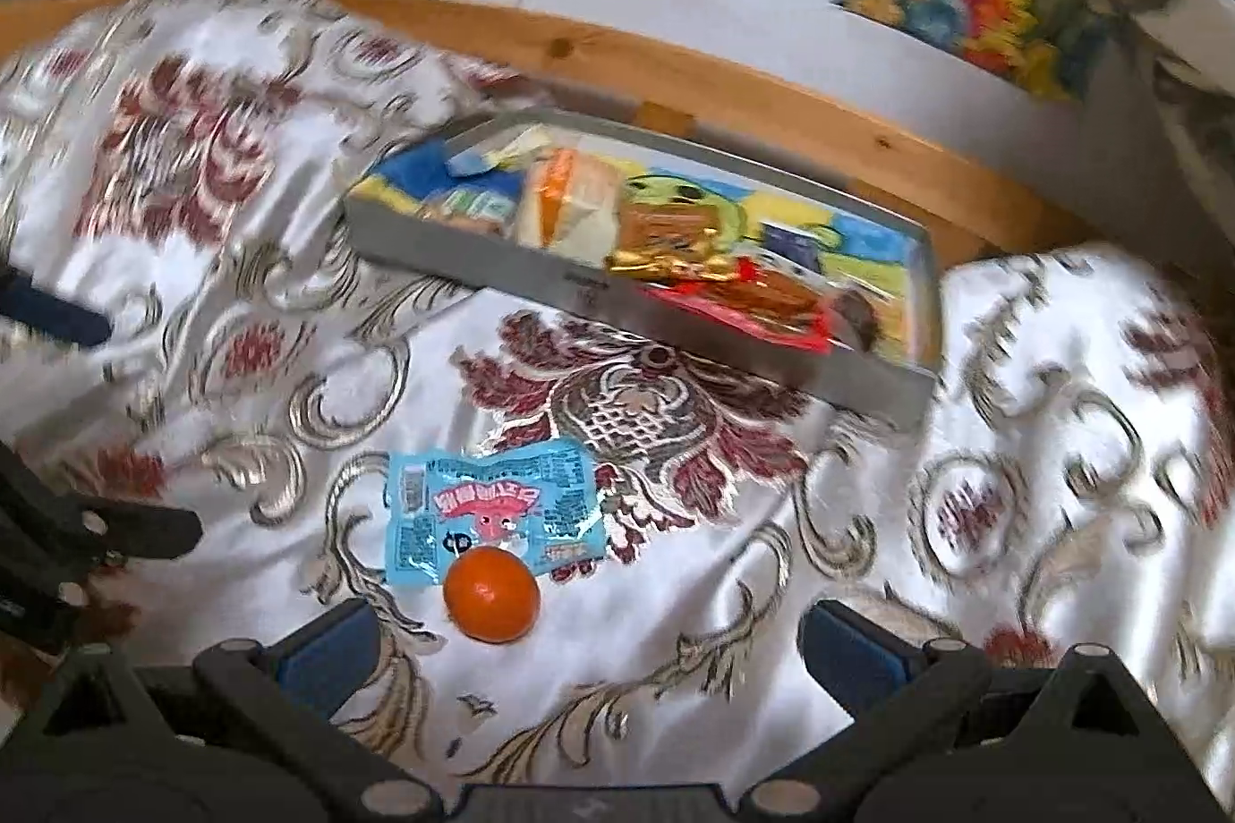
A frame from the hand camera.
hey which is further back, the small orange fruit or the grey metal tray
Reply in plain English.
It would be the grey metal tray.
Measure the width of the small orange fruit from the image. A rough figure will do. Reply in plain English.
0.04 metres wide.
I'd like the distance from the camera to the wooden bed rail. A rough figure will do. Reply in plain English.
Around 0.45 metres.
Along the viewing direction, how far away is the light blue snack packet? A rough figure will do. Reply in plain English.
It's roughly 0.27 metres from the lens.
